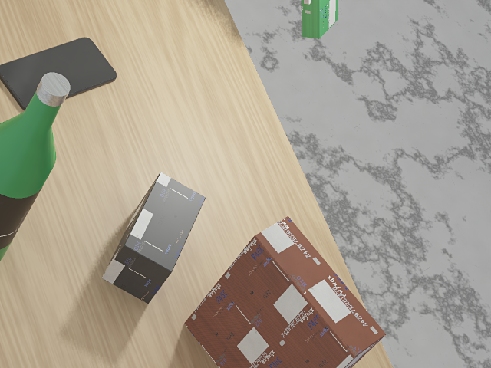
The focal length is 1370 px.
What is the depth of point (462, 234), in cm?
295.9
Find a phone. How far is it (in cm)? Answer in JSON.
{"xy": [63, 60], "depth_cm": 179.1}
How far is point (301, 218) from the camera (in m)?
1.824
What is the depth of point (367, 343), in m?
1.480
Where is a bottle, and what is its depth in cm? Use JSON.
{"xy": [28, 155], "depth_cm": 141.6}
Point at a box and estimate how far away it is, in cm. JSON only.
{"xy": [154, 238], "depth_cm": 160.1}
